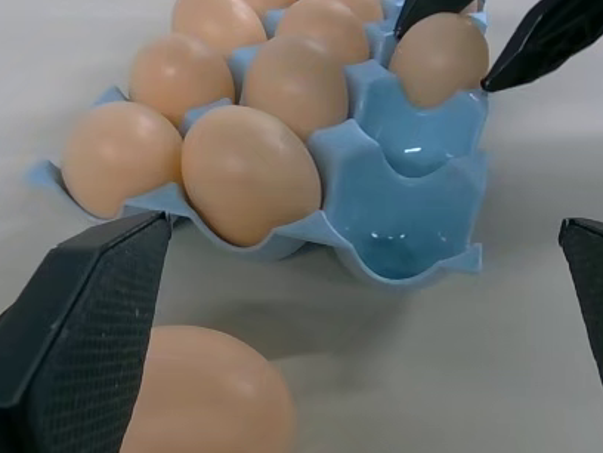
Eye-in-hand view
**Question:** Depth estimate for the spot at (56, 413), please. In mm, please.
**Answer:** 64mm

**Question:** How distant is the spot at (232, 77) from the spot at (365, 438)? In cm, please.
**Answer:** 14.8cm

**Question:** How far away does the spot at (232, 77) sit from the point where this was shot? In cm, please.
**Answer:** 23.3cm

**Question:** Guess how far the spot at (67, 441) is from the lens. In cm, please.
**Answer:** 6.6cm

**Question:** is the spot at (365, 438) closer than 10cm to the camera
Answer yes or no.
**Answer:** No

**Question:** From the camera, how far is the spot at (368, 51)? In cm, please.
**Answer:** 25.4cm

